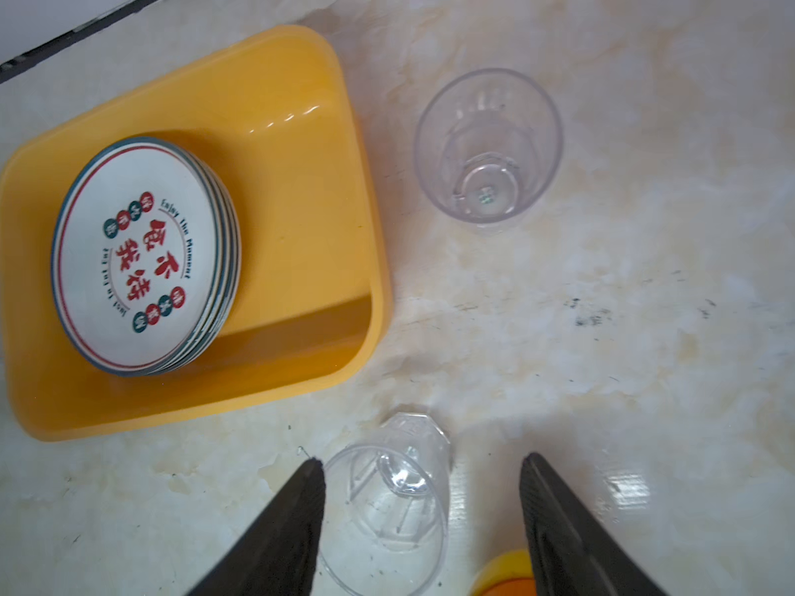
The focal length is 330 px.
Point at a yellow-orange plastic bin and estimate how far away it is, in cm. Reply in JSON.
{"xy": [257, 108], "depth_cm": 30.4}
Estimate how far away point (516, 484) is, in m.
0.259
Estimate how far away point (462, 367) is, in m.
0.273
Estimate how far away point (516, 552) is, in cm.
24.3
